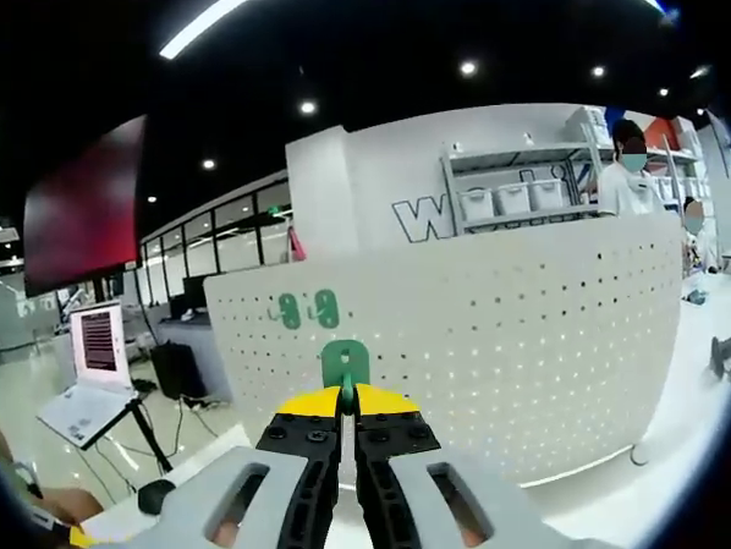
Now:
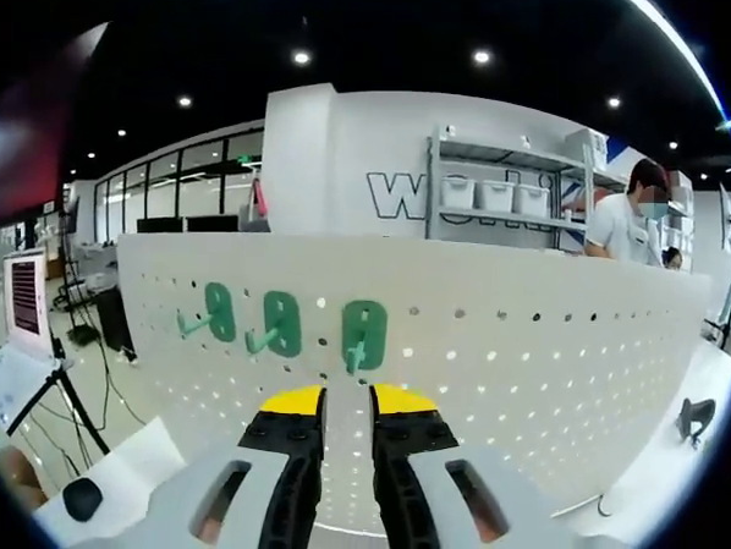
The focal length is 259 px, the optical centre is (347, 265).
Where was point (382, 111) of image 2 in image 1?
[393, 142]
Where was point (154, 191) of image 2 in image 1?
[192, 251]
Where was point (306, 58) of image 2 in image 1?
[312, 106]
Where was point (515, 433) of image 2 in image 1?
[491, 363]
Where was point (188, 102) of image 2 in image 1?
[212, 164]
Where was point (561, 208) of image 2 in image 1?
[579, 194]
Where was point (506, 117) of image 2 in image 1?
[507, 119]
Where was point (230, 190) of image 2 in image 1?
[267, 241]
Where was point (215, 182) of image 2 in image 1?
[251, 236]
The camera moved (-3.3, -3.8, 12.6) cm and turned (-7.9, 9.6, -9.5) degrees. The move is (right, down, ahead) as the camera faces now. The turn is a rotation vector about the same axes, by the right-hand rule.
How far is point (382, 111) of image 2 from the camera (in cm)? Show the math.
Match in image 1: (393, 142)
Lens distortion: too large to triangulate
Estimated depth ~ 233.6 cm
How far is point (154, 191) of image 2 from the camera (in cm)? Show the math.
Match in image 1: (192, 251)
Lens distortion: too large to triangulate
Estimated depth ~ 363.6 cm
